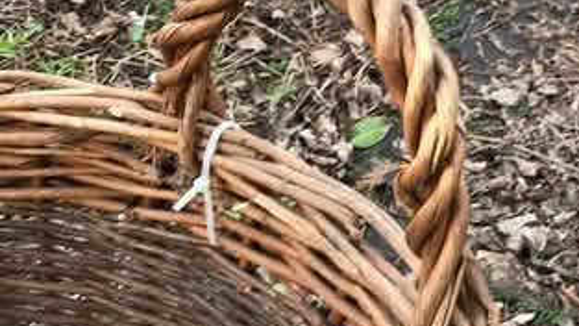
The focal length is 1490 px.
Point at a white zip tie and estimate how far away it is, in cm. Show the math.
Pixel: (206, 182)
Endpoints: (209, 243), (221, 123)
Size in the image = √((221 - 209)² + (243 - 123)²) = 121 px
Real size ≈ 6.5 cm
Distance from the camera = focal length × real size / size in the image = 1490 × 6.5 / 121 = 80.0 cm
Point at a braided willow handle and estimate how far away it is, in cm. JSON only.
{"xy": [394, 63], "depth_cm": 64.6}
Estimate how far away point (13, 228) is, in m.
0.87
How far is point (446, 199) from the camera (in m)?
0.64
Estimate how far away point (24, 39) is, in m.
1.32
